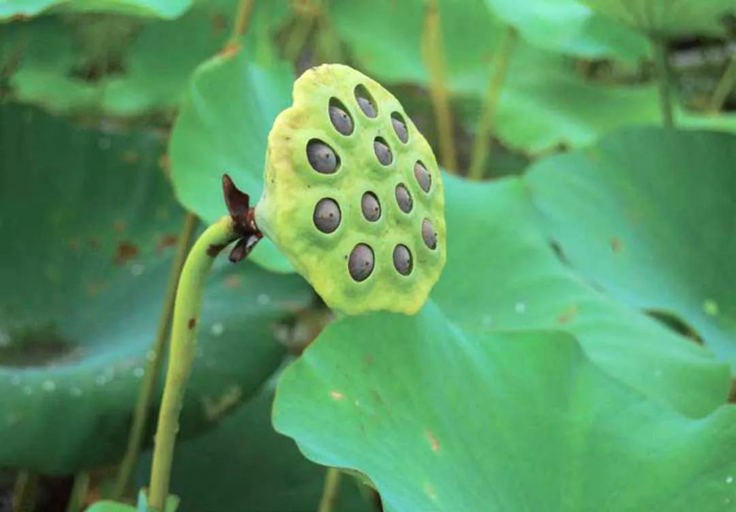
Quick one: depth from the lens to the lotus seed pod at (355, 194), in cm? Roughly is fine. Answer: 51 centimeters
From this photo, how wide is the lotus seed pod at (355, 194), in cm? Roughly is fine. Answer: 10 centimeters
